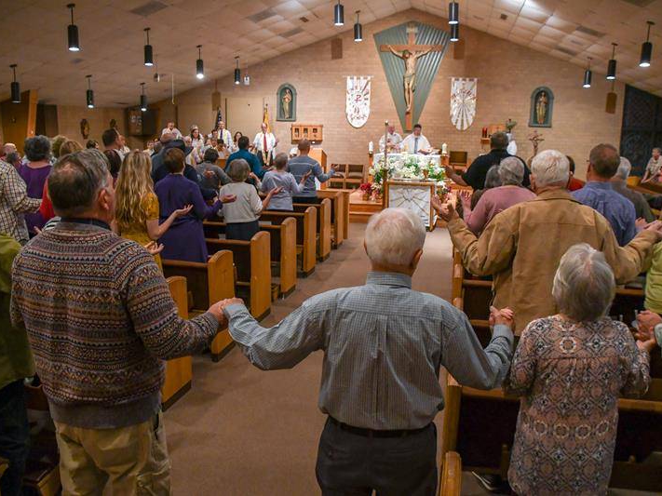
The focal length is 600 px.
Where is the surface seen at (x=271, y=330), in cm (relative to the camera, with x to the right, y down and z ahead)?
(-17, 24, 172)

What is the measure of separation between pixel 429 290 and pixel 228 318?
182 inches

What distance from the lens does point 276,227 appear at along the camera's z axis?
234 inches

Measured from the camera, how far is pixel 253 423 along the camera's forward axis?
346 cm

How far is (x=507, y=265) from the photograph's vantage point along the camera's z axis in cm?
261

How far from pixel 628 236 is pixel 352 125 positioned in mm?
12799

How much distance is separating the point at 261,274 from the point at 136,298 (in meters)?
3.42

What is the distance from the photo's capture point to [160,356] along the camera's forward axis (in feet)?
5.84

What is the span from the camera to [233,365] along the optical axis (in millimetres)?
4312

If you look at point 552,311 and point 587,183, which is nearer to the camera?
point 552,311

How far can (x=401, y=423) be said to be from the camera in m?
1.62

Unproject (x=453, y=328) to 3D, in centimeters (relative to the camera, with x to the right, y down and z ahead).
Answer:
(33, 22, 162)

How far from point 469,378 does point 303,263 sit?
5.10 meters

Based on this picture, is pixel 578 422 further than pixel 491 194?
No

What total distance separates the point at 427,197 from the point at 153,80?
8.08 m

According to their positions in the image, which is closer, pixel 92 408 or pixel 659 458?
pixel 92 408

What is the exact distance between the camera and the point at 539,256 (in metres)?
2.50

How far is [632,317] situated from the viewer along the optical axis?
3.70 metres

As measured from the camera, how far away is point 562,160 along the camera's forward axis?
8.29 ft

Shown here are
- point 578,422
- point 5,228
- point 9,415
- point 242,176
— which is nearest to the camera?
point 578,422

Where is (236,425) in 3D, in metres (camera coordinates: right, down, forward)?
(-0.54, 1.02, 3.44)

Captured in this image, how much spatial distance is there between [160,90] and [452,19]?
860cm

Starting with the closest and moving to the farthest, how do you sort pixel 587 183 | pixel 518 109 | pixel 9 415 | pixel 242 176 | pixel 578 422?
1. pixel 578 422
2. pixel 9 415
3. pixel 587 183
4. pixel 242 176
5. pixel 518 109
